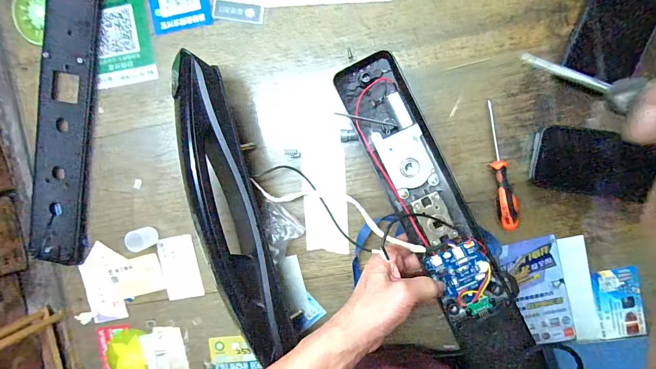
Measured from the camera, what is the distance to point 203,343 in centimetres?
45.7

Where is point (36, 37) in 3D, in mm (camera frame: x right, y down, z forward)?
(-428, -217, 462)

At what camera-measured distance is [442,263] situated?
13.56 inches

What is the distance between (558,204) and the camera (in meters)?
0.388

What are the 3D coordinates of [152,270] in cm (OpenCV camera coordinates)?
(-25.1, 12.4, 45.2)

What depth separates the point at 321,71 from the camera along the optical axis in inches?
16.04

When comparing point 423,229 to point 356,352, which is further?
point 423,229

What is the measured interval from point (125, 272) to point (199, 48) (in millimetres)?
335

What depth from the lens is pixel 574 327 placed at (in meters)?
0.399

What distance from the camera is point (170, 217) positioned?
456mm

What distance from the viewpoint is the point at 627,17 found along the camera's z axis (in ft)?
1.179

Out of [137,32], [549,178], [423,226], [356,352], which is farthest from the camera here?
[137,32]

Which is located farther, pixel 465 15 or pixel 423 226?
pixel 465 15

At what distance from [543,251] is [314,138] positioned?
1.062 feet

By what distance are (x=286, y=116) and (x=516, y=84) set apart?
0.951ft

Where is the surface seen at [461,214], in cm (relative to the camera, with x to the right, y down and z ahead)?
(14.8, 3.3, 35.1)

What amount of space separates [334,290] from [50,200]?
0.435m

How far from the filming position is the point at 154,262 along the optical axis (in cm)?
45.2

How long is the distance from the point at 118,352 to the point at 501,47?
0.678 meters

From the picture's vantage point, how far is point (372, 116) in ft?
1.192

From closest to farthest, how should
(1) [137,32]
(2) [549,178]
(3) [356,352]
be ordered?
(3) [356,352], (2) [549,178], (1) [137,32]

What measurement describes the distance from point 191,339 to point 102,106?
35.5 cm

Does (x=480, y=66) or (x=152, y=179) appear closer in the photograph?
(x=480, y=66)
